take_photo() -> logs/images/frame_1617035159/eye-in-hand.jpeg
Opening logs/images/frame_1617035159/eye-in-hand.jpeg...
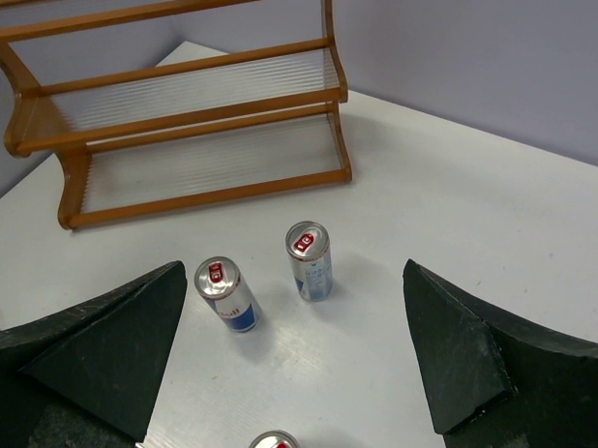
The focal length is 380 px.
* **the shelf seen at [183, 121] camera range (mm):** 544
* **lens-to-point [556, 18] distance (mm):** 506
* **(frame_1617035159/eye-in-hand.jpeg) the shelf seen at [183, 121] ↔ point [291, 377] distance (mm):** 382
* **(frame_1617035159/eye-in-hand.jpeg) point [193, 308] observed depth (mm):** 556
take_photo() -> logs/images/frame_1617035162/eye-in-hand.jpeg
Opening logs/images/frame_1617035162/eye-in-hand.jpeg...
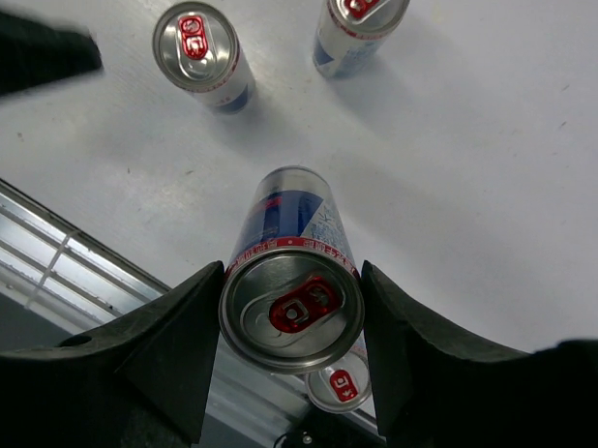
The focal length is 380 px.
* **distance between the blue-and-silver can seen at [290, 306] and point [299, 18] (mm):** 317
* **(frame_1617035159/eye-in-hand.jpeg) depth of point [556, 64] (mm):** 547
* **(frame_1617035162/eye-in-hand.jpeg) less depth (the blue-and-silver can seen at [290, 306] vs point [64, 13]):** blue-and-silver can seen at [290, 306]
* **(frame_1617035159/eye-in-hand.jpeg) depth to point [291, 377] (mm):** 490
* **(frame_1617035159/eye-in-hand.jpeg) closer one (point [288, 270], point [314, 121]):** point [288, 270]
